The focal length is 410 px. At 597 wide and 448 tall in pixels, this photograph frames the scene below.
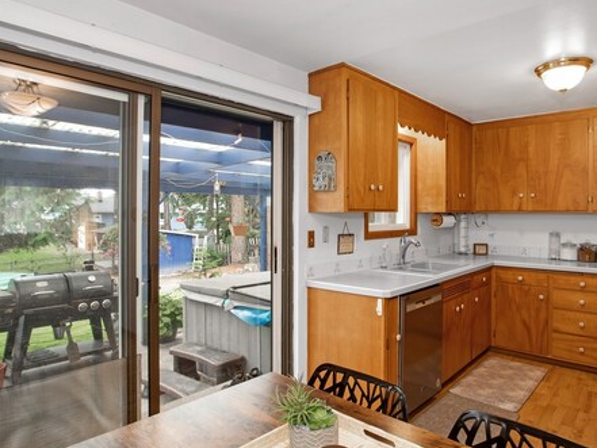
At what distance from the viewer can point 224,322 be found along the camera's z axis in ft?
8.76

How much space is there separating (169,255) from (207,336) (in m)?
0.61

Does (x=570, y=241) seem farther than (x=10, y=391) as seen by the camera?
Yes

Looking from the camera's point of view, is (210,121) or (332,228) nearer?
(210,121)

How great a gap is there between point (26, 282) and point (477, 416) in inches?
73.1

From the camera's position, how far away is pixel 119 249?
2.09 m

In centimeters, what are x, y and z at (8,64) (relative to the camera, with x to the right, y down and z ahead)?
(-119, -66, 171)

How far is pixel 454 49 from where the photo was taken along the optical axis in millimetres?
2471

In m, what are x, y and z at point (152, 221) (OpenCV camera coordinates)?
(-0.75, -0.01, 2.14)

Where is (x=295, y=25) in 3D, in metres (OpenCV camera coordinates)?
(-0.01, -1.04, 2.15)

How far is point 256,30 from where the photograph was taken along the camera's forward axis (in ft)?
7.31

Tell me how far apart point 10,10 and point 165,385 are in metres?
1.93

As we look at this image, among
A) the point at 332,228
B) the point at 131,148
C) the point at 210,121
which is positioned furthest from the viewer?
the point at 332,228

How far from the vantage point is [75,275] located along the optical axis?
1957 millimetres

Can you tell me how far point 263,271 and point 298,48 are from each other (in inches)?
57.2

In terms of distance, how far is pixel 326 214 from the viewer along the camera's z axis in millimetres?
3112

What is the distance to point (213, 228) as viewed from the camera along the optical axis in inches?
100

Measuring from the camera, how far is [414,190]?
160 inches

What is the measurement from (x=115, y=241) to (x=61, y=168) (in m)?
0.42

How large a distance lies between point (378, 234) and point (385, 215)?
10.7 inches

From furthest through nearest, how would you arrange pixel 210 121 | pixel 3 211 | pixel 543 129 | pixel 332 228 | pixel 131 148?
pixel 543 129 > pixel 332 228 > pixel 210 121 > pixel 131 148 > pixel 3 211

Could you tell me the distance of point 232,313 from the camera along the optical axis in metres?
2.72

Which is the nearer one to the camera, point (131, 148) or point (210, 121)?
point (131, 148)
